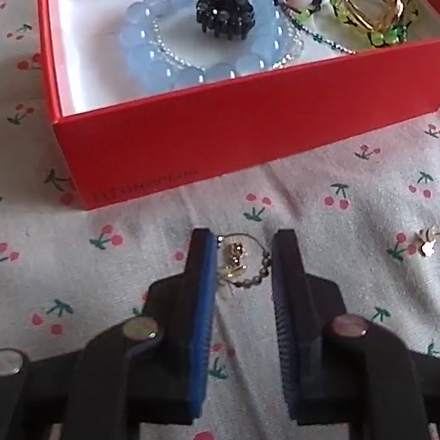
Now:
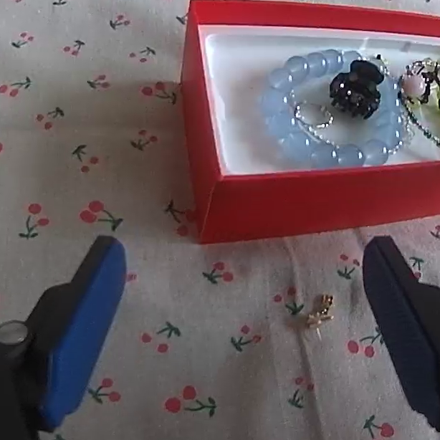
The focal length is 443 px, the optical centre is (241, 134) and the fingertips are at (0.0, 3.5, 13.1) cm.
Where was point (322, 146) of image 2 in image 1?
[186, 72]
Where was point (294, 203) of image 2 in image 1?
[161, 138]
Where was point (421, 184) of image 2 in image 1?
[312, 91]
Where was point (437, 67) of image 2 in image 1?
out of view
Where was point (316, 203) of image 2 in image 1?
[183, 133]
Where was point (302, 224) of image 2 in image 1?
[193, 167]
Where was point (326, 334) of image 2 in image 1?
[241, 288]
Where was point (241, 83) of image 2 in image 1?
[99, 28]
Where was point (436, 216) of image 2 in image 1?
[360, 135]
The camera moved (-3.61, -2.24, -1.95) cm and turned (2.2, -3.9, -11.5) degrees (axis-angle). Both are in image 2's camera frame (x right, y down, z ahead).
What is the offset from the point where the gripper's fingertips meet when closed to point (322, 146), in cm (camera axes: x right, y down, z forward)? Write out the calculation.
Match in image 1: (186, 72)
Lens distortion: small
Corrected for the turn = (186, 72) rotated by (-2.2, 3.9, 11.5) degrees = (228, 83)
Shift in x = 228 - 322 = -94 px
Pixels from centre = 228 - 241 = -13 px
Depth = (focal length * move right - pixels from centre * move ahead) / shift = (443 * (-3.61) - (-13) * (-1.95)) / (-94) = (-1599.23 - 25.35) / (-94) = -1624.58 / (-94) = 17.3 cm
Right of the camera = (x - centre x) * depth / focal length = (322 - 241) * 17.3 / 443 = 3.2 cm
Down from the camera = (y - centre y) * depth / focal length = (146 - 134) * 17.3 / 443 = 0.5 cm
Offset = (right, down, depth) - fingertips = (3.2, 0.5, 17.3) - (0.0, 3.5, 13.1) = (3.2, -3.0, 4.2) cm
Between the fingers? no
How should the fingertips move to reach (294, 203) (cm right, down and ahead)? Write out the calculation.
Match in image 1: (161, 138)
Lens distortion: small
Corrected for the turn = (161, 138) rotated by (-2.2, 3.9, 11.5) degrees = (191, 142)
Shift in x = 191 - 294 = -103 px
Pixels from centre = 191 - 241 = -50 px
Depth = (focal length * move right - pixels from centre * move ahead) / shift = (443 * (-3.61) - (-50) * (-1.95)) / (-103) = (-1599.23 - 97.5) / (-103) = -1696.73 / (-103) = 16.5 cm
Right of the camera = (x - centre x) * depth / focal length = (294 - 241) * 16.5 / 443 = 2.0 cm
Down from the camera = (y - centre y) * depth / focal length = (203 - 134) * 16.5 / 443 = 2.6 cm
Offset = (right, down, depth) - fingertips = (2.0, 2.6, 16.5) - (0.0, 3.5, 13.1) = (2.0, -0.9, 3.4) cm
Between the fingers? no
